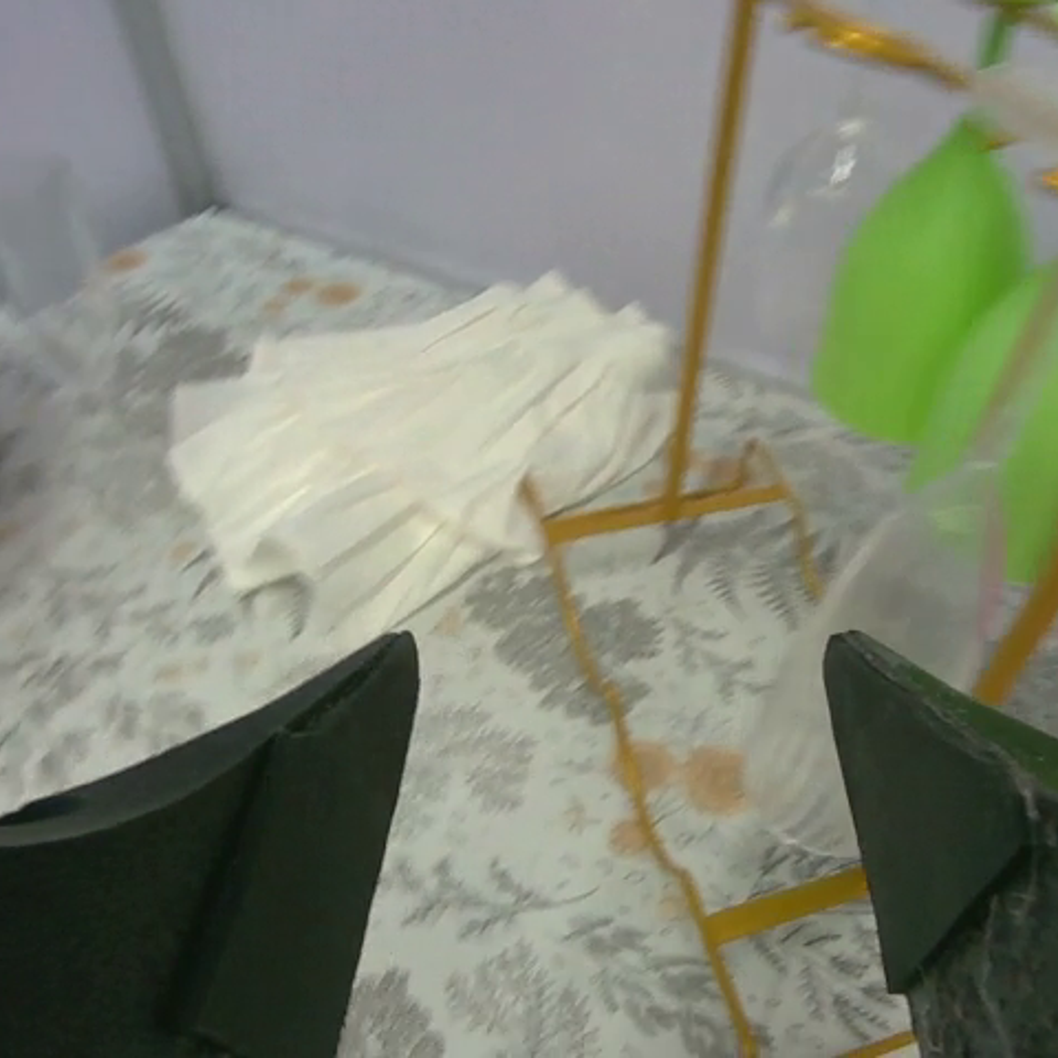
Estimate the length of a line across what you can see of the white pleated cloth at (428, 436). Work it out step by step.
True span ~ 33.4 cm
Endpoints: (211, 540), (661, 326)
Apparent span = sqrt((661 - 211)**2 + (540 - 326)**2) = 498 px
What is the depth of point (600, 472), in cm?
57.0
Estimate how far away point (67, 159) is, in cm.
77.9
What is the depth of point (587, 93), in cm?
63.7
